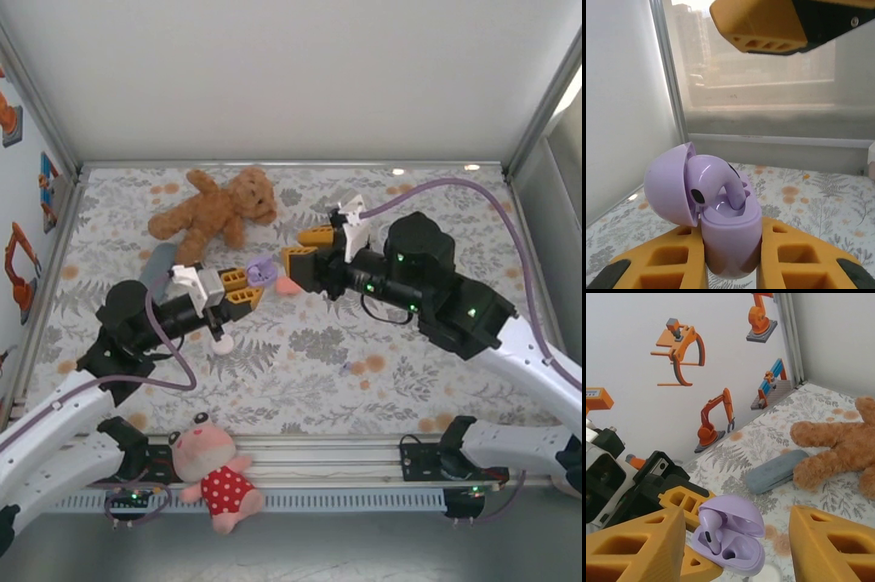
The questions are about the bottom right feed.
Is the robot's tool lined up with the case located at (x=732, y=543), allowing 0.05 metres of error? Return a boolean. false
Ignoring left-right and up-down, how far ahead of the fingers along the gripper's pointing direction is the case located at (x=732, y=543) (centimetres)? 4.4 centimetres
